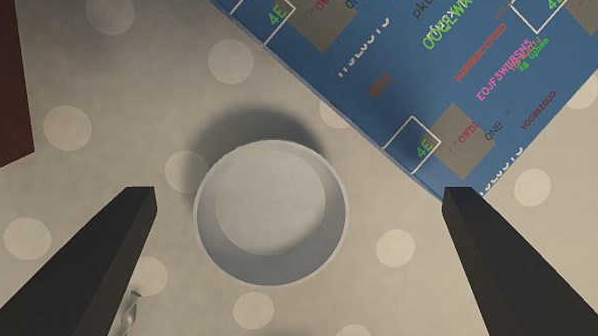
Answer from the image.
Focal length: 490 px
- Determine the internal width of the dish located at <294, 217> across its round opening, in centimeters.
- 6 cm
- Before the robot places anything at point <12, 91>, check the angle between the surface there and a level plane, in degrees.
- 90 deg
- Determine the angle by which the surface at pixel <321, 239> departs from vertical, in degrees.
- 30 deg
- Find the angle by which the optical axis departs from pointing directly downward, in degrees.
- 14 deg
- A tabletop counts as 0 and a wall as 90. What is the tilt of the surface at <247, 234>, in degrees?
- 0 deg
